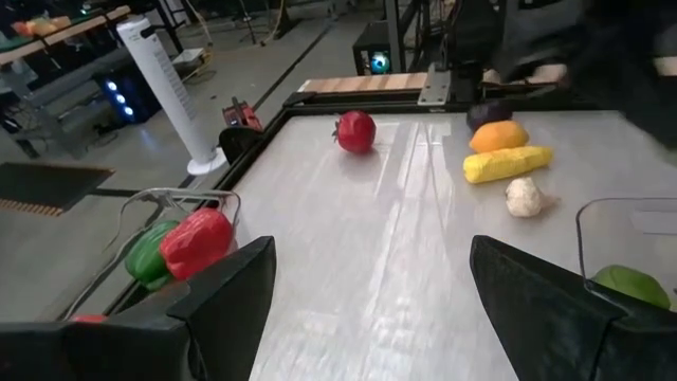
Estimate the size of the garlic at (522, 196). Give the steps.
True size ≈ 4.6 cm
Edge pixels: (509, 185), (540, 212)
Apparent size = sqrt((540 - 509)^2 + (212 - 185)^2) = 41 px
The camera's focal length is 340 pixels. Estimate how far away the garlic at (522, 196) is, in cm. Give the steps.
Depth = focal length * true size / apparent size = 340 * 4.6 / 41 = 38.1 cm
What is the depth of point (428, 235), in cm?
42.3
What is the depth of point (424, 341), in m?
0.326
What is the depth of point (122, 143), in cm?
311.0
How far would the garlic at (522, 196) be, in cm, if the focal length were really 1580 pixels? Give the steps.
Depth = focal length * true size / apparent size = 1580 * 4.6 / 41 = 177.3 cm
